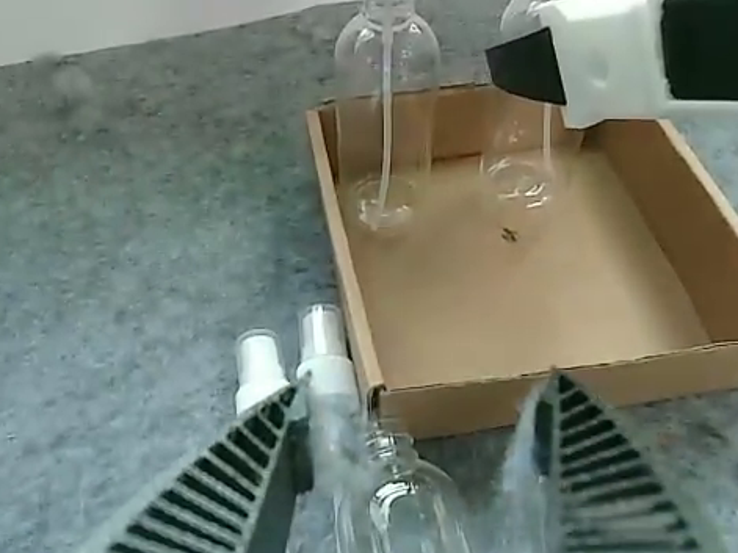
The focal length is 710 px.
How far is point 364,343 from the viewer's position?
0.777 feet

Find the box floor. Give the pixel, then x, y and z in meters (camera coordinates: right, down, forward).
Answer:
[541, 265], at (0.075, -0.005, 0.312)

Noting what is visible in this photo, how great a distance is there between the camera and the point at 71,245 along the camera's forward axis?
1.048 feet

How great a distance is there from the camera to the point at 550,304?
0.979 feet

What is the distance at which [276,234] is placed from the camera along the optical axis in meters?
0.33

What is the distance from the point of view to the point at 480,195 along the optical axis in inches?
13.39

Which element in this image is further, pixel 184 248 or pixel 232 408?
pixel 184 248

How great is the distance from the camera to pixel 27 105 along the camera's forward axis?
1.259 ft

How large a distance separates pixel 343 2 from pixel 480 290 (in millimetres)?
235

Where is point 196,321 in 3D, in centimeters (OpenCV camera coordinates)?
(-7.2, 1.9, 29.2)

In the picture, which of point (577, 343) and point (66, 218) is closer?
point (577, 343)

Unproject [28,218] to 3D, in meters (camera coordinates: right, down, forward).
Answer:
(-0.159, -0.027, 0.329)

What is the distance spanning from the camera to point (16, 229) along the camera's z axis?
325 millimetres

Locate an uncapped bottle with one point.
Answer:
(400, 547)

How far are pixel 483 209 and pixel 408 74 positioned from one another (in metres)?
0.09

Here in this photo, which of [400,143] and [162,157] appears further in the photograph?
[162,157]

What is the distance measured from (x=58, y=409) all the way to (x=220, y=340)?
0.215 ft

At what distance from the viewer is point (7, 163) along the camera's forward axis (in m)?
0.35

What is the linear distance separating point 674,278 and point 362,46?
164 millimetres
